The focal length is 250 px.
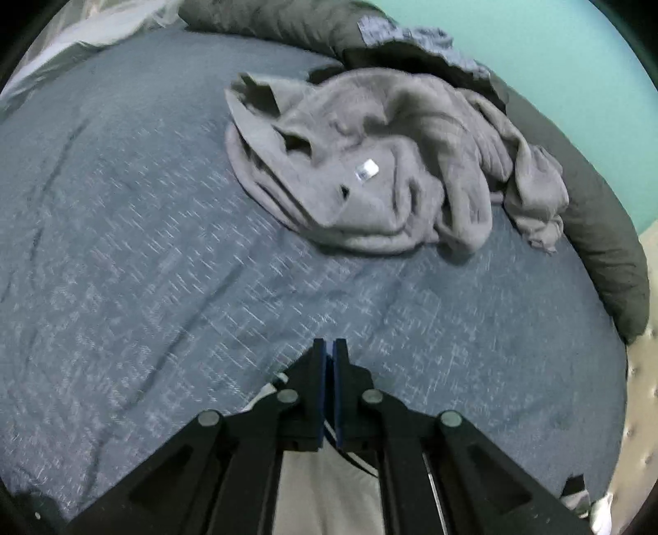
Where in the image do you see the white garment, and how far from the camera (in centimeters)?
(325, 486), 12.7 centimeters

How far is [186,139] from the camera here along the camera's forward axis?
0.673 ft

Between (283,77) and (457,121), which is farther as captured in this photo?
(283,77)

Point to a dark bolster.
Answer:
(596, 231)

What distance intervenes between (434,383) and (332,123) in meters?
0.26

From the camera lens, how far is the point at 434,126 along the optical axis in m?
0.19

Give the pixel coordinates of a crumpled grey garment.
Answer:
[371,165]

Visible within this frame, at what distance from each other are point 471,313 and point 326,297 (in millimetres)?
150

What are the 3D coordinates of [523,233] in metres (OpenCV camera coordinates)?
(0.329, -0.079, 0.324)

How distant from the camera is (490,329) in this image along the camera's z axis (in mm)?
221

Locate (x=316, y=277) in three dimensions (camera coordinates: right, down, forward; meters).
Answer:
(-0.008, -0.003, 0.190)

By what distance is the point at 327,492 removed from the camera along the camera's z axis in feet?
0.41

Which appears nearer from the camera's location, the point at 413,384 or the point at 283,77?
the point at 413,384

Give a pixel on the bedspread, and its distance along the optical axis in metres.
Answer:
(123,247), 0.150 metres

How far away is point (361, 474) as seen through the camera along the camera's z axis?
136mm

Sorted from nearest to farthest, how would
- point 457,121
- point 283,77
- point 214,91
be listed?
point 457,121 < point 214,91 < point 283,77

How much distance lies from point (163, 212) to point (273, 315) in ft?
0.41

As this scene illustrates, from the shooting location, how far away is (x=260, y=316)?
0.17 m

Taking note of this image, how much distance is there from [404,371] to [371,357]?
30mm

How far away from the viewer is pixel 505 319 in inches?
9.26

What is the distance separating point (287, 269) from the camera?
7.30 inches
